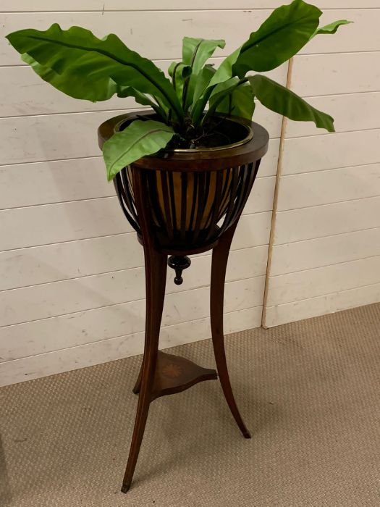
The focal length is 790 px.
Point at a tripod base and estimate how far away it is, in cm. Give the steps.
Location: (176, 375)
Edge pixels: (137, 382), (215, 370)
Apparent size = sqrt((215 - 137)^2 + (382 - 370)^2) = 79 px
Actual size: about 22.5 cm
Depth = focal length * actual size / apparent size = 790 * 22.5 / 79 = 225.0 cm
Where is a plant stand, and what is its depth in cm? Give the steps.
Location: (177, 237)
Edge pixels: (125, 492), (192, 150)
Apparent size = sqrt((192 - 125)^2 + (492 - 150)^2) = 349 px
Actual size: about 81.8 cm
Depth = focal length * actual size / apparent size = 790 * 81.8 / 349 = 185.2 cm
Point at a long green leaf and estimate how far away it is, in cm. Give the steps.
Location: (93, 64)
Edge pixels: (8, 35), (179, 101)
Apparent size = sqrt((179 - 8)^2 + (101 - 35)^2) = 183 px
Actual size: about 38.3 cm
Depth = focal length * actual size / apparent size = 790 * 38.3 / 183 = 165.3 cm
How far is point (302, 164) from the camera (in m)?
2.504
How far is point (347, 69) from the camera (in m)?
2.401
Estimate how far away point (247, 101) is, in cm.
192.5
